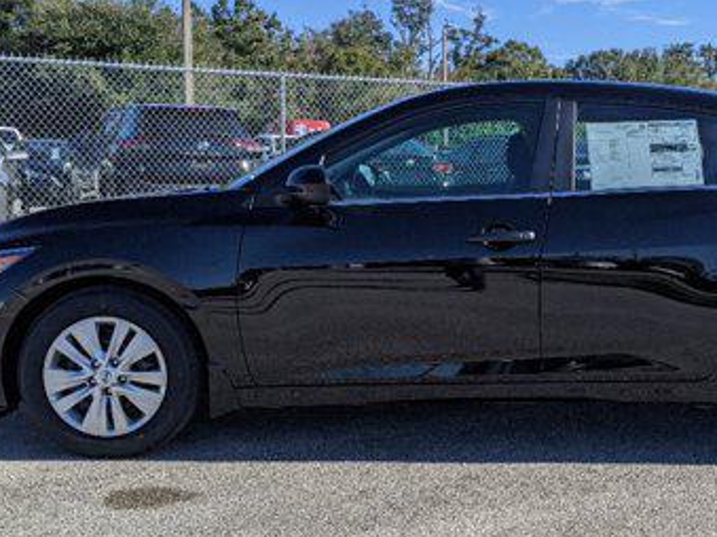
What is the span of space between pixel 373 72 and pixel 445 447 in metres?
43.2

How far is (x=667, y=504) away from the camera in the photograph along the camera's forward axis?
12.9ft

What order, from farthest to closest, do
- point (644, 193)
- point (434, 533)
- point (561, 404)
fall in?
point (561, 404), point (644, 193), point (434, 533)

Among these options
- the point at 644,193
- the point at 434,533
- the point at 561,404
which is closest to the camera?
the point at 434,533

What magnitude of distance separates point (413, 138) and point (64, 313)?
5.34 feet

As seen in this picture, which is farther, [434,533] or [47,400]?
[47,400]

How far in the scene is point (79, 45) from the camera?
4302 centimetres

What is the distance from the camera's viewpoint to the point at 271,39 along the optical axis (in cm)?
4838

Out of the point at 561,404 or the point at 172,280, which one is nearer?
the point at 172,280

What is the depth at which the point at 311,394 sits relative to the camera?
453 cm

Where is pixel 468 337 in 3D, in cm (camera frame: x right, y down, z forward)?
(45, 28, 440)

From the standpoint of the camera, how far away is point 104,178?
12.6 m

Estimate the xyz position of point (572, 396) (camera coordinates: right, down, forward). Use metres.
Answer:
(0.89, 0.54, 4.43)

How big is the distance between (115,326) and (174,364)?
292mm

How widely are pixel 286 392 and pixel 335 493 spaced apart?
554 millimetres

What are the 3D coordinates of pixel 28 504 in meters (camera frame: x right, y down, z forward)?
(-1.23, 0.88, 4.19)

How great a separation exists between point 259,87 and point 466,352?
11.4 m

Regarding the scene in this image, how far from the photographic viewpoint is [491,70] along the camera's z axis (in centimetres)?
5644

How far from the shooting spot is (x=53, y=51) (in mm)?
44656

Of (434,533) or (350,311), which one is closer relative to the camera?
(434,533)

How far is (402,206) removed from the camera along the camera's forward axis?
4477mm

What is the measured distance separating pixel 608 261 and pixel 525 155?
1.90 feet

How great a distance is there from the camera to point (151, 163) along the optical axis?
1209 cm
